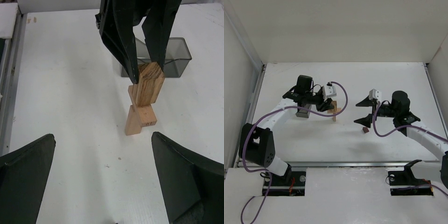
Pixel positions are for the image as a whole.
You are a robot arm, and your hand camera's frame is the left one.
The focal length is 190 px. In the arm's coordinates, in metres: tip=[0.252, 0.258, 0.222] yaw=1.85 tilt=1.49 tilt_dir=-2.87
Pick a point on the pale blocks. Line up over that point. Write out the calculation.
Pale blocks: at (139, 121)
Spot straight below the gripper: (98, 192)
Offset right in the image: about 0.057 m
Offset up in the image: about 0.083 m
Image right, in the arm's axes = (cos(yaw), sin(yaw)) = (cos(1.85), sin(1.85)) = (-0.276, 0.961)
Image up, in the arm's axes = (-sin(yaw), cos(yaw)) = (-0.961, -0.276)
Move = offset right * image right + offset up * image up = 0.057 * (-0.276, 0.961) + 0.083 * (-0.961, -0.276) = (-0.095, 0.032) m
New position = tip + move = (0.252, 0.258) + (-0.095, 0.032) = (0.157, 0.290) m
Length of the move = sqrt((-0.095)^2 + 0.032^2) = 0.100 m
Already lined up (within 0.02 m)? 0.100 >= 0.02, so no
